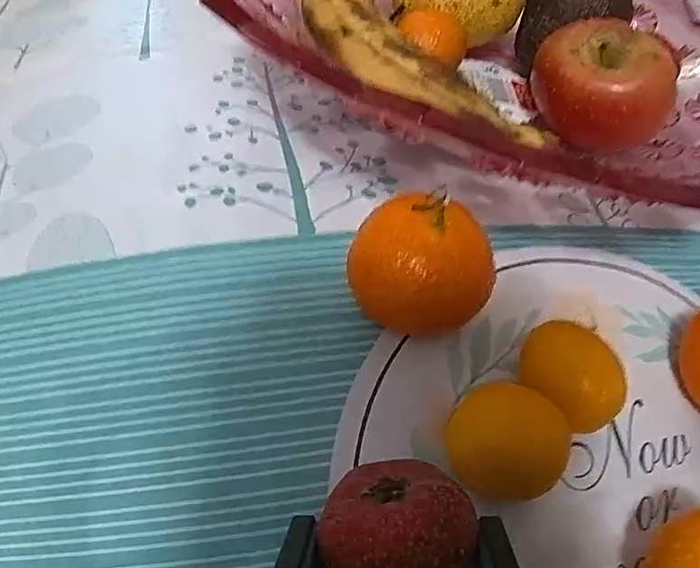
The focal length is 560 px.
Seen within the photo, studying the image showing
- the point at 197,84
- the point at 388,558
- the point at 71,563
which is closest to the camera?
the point at 388,558

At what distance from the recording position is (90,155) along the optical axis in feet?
0.708

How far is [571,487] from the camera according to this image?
0.154m

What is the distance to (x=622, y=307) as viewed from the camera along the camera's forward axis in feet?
0.653

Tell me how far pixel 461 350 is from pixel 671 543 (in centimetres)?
9.1

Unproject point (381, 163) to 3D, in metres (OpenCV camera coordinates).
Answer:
(0.012, -0.051, 0.226)

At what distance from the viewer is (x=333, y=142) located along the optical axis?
23.1 centimetres

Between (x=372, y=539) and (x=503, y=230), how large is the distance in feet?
0.483

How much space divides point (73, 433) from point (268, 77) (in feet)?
0.605

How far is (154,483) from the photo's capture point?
14.3 cm

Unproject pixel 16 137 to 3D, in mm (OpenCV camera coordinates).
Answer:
(-155, -77, 221)

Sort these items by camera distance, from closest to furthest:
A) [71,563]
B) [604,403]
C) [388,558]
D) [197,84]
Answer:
[388,558]
[71,563]
[604,403]
[197,84]

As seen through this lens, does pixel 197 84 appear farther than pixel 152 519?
Yes

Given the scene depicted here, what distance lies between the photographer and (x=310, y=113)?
0.241 meters

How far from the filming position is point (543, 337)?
15.9 centimetres

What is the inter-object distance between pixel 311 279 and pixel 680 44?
255 millimetres

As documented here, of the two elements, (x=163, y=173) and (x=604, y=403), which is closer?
(x=604, y=403)

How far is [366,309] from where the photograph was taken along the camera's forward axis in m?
0.166

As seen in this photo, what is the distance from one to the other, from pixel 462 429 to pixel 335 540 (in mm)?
53

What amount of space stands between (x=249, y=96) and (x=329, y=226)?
3.48 inches

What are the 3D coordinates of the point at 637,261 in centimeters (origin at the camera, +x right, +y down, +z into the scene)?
(12.2, -1.4, 21.5)

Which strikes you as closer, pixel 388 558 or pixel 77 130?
pixel 388 558

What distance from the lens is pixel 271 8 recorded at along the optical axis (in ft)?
0.717
